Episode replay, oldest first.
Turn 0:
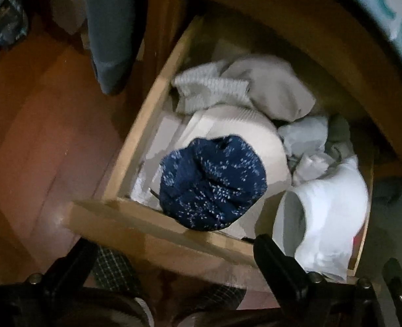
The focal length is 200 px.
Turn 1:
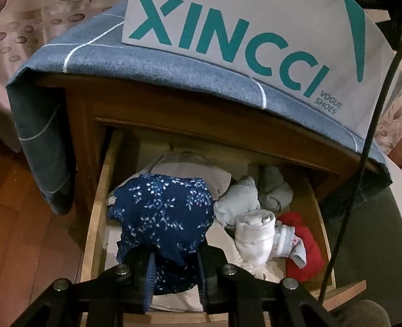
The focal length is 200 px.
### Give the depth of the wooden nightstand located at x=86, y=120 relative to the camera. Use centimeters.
17.8 cm

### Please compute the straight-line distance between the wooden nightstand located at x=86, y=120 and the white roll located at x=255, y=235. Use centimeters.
24.0 cm

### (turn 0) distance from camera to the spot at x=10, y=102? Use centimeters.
38.4 cm

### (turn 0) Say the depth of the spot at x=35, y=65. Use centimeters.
42.4 cm

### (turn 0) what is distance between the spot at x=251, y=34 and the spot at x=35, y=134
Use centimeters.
53.9 cm

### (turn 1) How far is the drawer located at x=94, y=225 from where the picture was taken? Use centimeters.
18.3 cm

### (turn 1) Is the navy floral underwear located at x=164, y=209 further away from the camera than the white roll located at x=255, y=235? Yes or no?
no

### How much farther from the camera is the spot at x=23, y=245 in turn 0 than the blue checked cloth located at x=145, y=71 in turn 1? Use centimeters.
23.5 cm

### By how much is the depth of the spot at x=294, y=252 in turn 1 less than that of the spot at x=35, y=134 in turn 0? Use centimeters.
13.1 cm

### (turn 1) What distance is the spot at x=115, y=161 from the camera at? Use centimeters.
26.8 cm

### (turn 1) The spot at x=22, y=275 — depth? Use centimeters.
29.7 cm

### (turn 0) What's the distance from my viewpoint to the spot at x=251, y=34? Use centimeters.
22.5 cm

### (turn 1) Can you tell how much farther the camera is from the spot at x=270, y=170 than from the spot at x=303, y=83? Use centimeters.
24.1 cm

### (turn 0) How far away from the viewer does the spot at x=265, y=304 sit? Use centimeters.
49.7 cm

